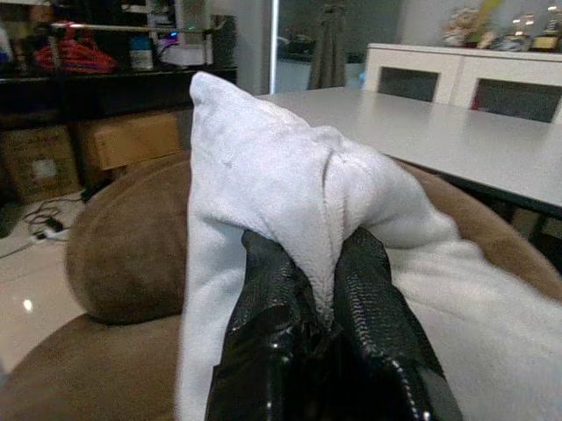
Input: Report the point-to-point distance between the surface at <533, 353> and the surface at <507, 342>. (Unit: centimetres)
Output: Roughly 0.6 cm in a straight line.
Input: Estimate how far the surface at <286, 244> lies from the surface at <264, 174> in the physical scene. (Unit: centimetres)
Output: roughly 2.3 cm
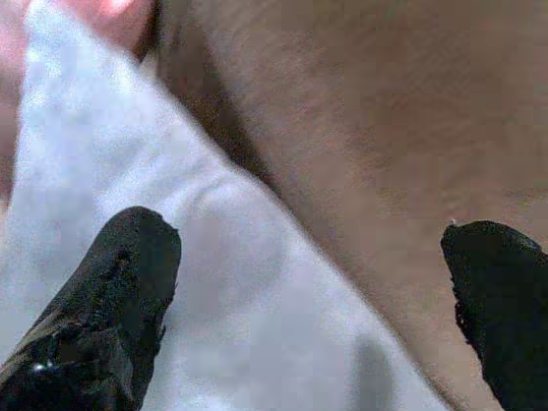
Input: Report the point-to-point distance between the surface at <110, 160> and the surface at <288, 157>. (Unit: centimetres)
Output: Roughly 7.8 cm in a straight line.
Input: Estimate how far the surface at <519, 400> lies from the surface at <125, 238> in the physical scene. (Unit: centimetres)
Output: roughly 7.9 cm
